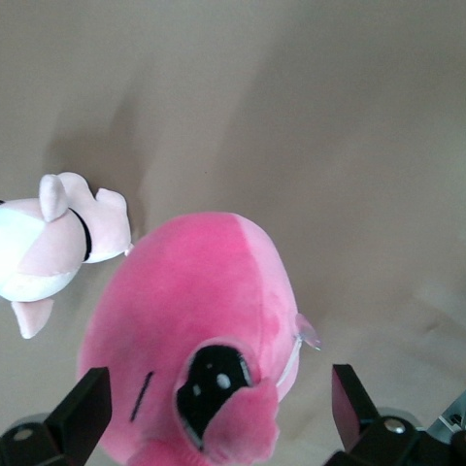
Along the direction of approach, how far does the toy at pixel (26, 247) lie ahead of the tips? Along the tool axis, the toy at pixel (26, 247) sits beyond the tool tip by 18 cm.
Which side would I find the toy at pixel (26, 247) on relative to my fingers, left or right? The lateral correction needed for the toy at pixel (26, 247) is to the left.
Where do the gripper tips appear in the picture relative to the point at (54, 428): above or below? In the picture, the gripper tips are above the point at (54, 428).
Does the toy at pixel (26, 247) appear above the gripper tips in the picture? Yes.
